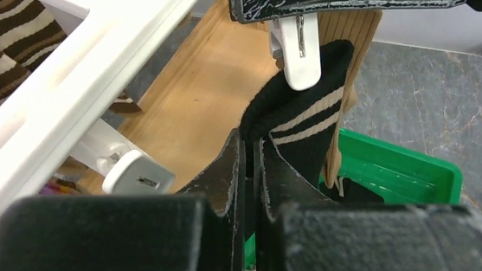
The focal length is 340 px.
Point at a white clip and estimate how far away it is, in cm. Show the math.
Pixel: (299, 60)
Opposite edges: (272, 54), (319, 51)
Span in pixels = √((319 − 272)² + (54 − 51)²) = 47 px
True span ≈ 1.9 cm
Distance = focal length × true span / span in pixels = 340 × 1.9 / 47 = 13.7 cm
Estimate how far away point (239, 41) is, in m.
0.72
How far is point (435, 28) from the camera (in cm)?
64.8
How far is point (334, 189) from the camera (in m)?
0.51
